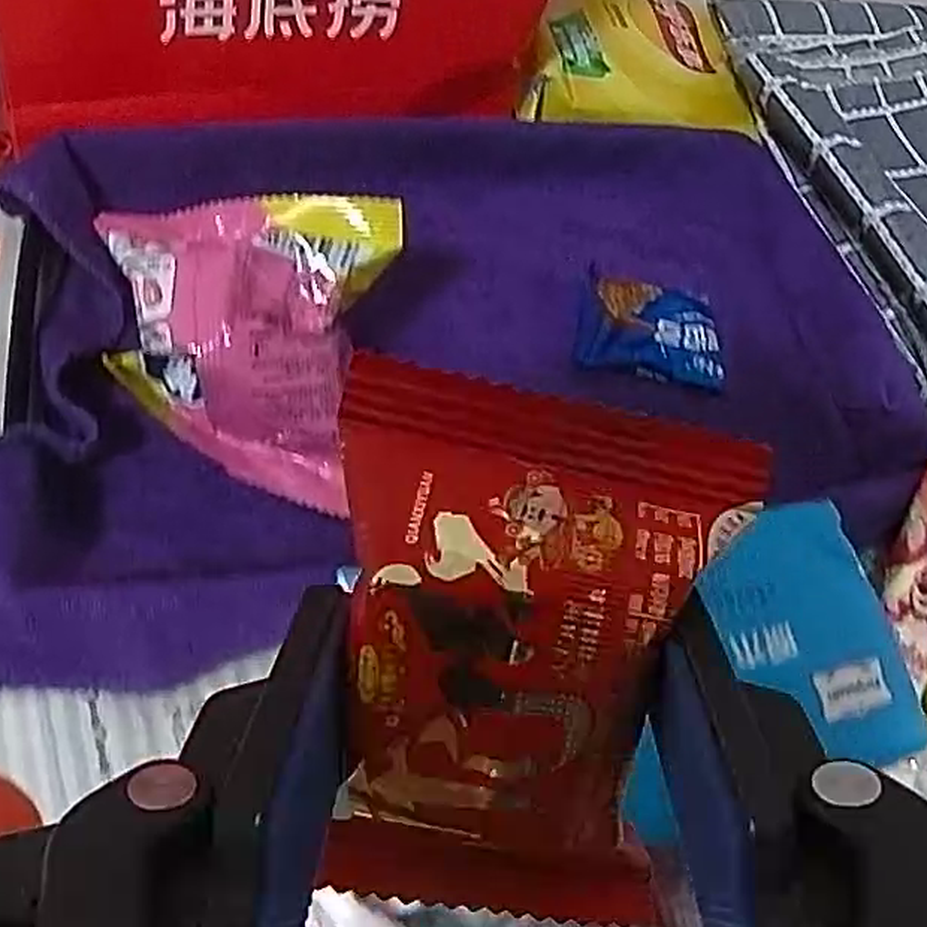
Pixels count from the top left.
Panning which way, left or right, would be sensible if you want the small blue packet located at (655,340) centred in the shot?
Answer: right
Would the red snack packet located at (533,627) need a longer hook than the small blue packet located at (655,340) to pull it in to the camera?
Answer: no
If this photo were rotated 90 degrees clockwise, would the pink-and-yellow packet located at (233,328) end up nearer the bottom or top?
Answer: top
Towing the small blue packet located at (655,340) and the red snack packet located at (533,627) away from the lens together, is the red snack packet located at (533,627) the trailing one?
Answer: yes
To shift a digital zoom from framing the pink-and-yellow packet located at (233,328) to framing the light blue packet located at (802,642), which horizontal direction must the view pan in the image, right or left?
Answer: right
If the camera rolled a half turn around its lens axis, which side of the image would the small blue packet located at (655,340) be on, right or left?
Answer: left
